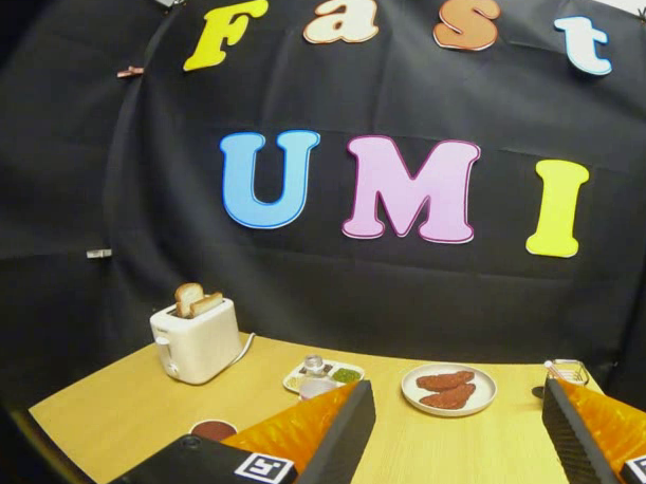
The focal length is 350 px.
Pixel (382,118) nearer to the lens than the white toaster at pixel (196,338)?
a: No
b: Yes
a
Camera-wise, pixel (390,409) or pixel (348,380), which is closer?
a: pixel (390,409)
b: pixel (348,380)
a
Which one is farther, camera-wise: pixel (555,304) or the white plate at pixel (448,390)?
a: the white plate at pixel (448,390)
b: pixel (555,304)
b
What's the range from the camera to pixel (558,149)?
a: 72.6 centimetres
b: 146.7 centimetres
a
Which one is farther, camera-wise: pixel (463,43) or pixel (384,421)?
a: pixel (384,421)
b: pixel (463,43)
b
